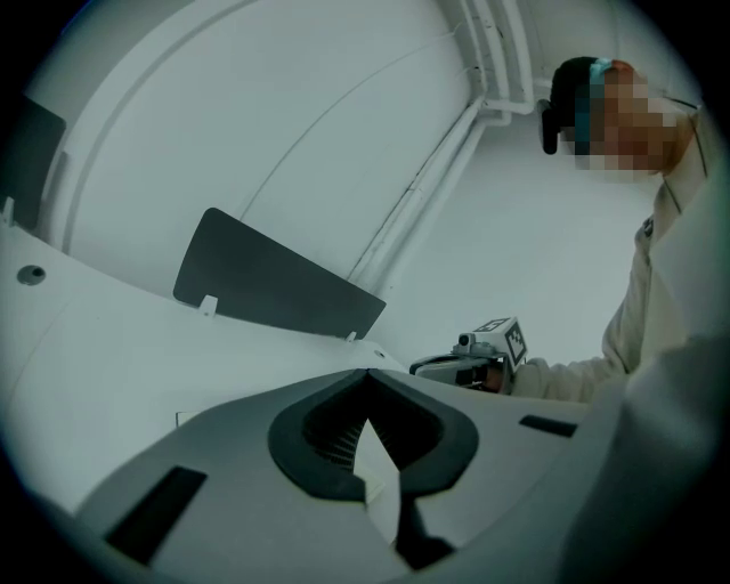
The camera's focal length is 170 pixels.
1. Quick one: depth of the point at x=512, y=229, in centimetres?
Estimated at 86.4 cm.
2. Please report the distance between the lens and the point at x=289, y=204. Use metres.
Depth: 0.494 m.
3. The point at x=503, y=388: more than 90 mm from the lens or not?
Yes
